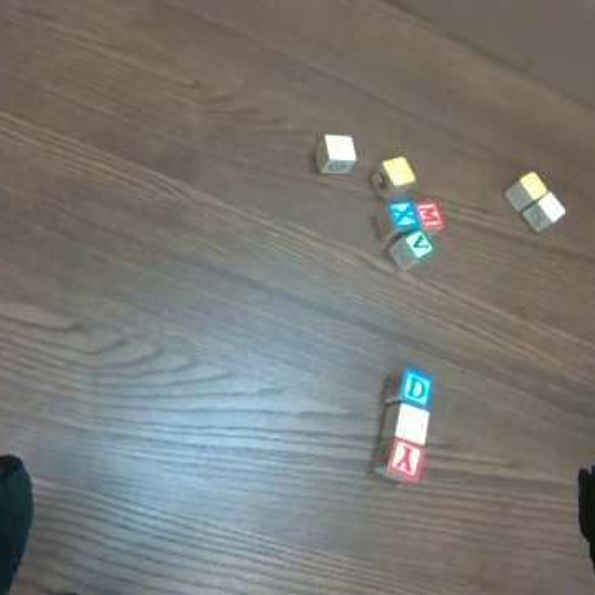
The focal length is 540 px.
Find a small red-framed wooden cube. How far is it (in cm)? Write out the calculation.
Pixel: (402, 455)
Edge pixels: (377, 454), (422, 465)
Size in the image = √((422 − 377)² + (465 − 454)²) = 46 px
True size ≈ 4.0 cm
Distance from the camera = focal length × true size / size in the image = 540 × 4.0 / 46 = 47.0 cm
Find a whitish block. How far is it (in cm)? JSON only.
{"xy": [336, 154], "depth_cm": 54.8}
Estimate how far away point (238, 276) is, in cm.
50.0
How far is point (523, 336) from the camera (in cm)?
59.1
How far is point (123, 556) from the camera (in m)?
0.397
